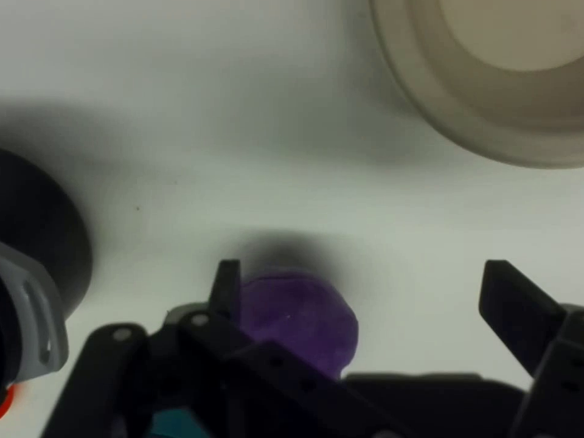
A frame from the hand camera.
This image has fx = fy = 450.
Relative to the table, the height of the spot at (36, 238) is 0.051 metres.
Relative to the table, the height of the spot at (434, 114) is 0.036 metres.
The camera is 0.219 metres above the table.
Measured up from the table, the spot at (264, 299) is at 0.048 metres.
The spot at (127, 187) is 0.000 metres above the table.
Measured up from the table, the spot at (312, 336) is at 0.056 metres.
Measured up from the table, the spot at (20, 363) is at 0.082 metres.
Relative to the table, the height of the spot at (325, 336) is 0.053 metres.
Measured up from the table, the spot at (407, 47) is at 0.035 metres.
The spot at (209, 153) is 0.000 metres above the table.
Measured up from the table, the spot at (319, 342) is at 0.056 metres.
